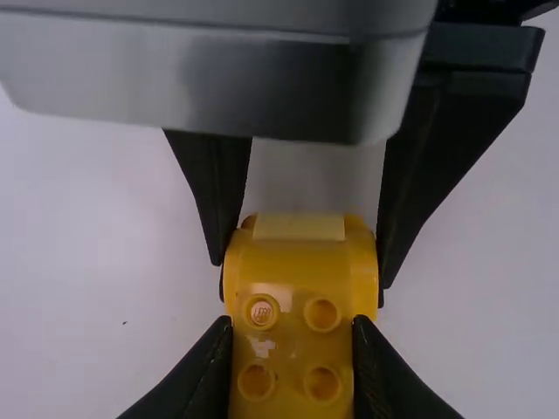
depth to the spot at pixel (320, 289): 10 centimetres.
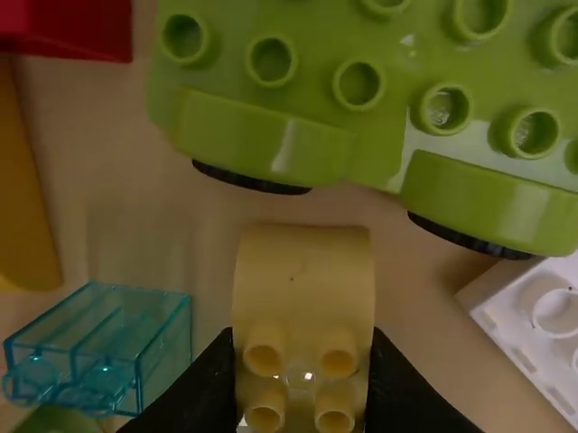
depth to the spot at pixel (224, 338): 8 centimetres.
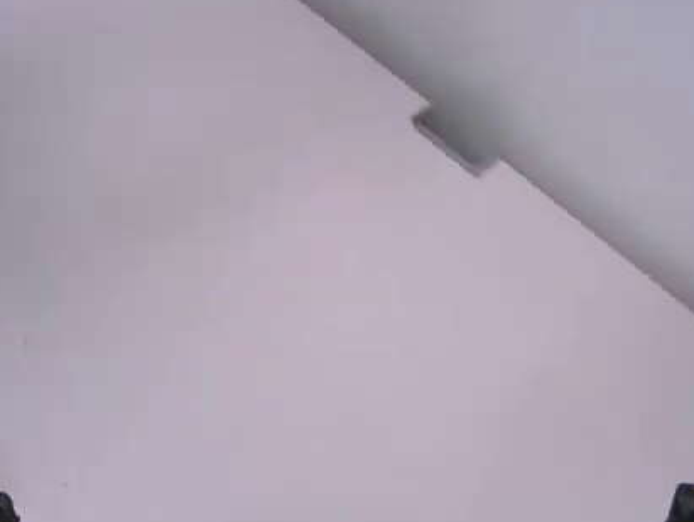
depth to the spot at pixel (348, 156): 45 centimetres.
